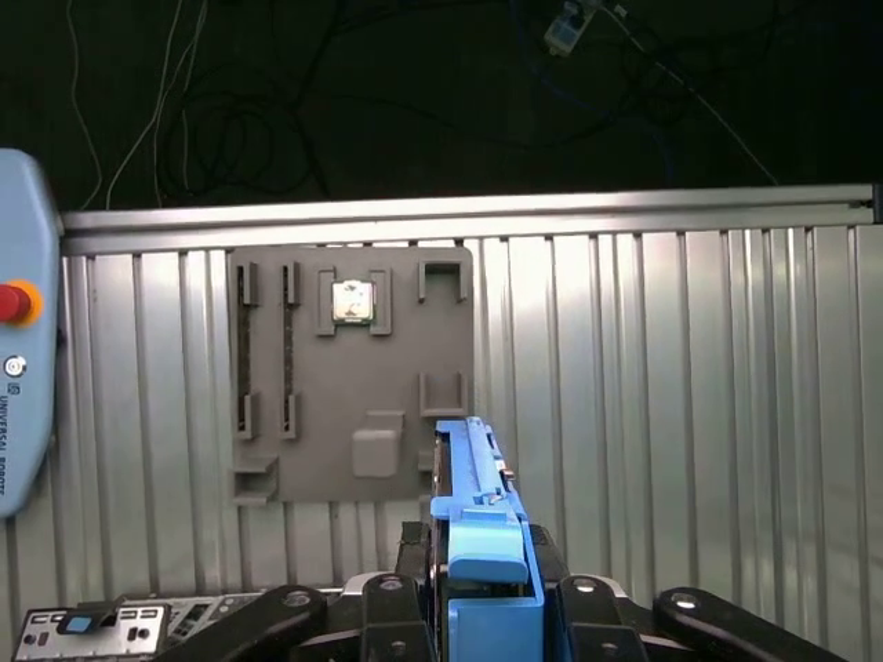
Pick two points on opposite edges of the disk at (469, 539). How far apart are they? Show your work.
Actual span ≈ 2.5 cm
Edges: (431, 539), (533, 539)
Apparent span = 533 - 431 = 102 px
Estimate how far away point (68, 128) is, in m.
1.272
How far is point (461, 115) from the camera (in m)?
1.301
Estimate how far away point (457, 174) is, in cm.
130.4
